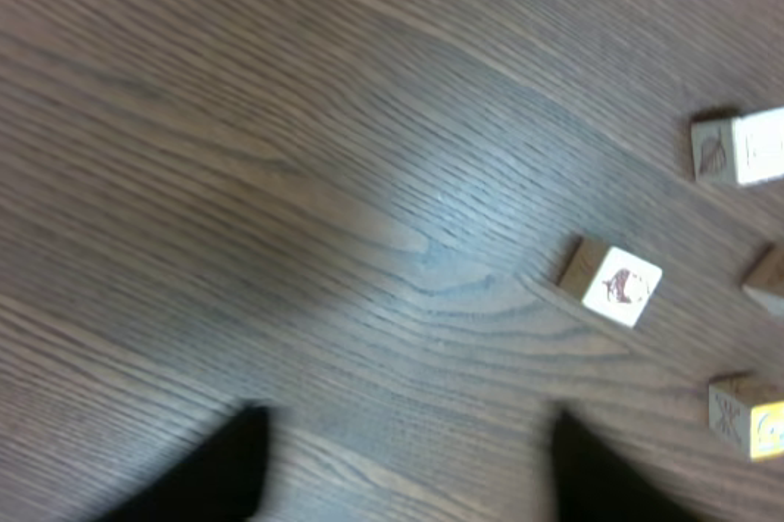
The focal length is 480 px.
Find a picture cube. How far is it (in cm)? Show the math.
Position in the image: (755, 410)
Endpoints: (757, 377), (757, 459)
Apparent size = 459 - 377 = 82 px
Physical size ≈ 4.5 cm
Distance = focal length · physical size / apparent size = 480 · 4.5 / 82 = 26.3 cm
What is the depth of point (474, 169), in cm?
24.0
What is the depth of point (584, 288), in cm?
22.8
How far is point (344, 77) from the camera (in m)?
0.23
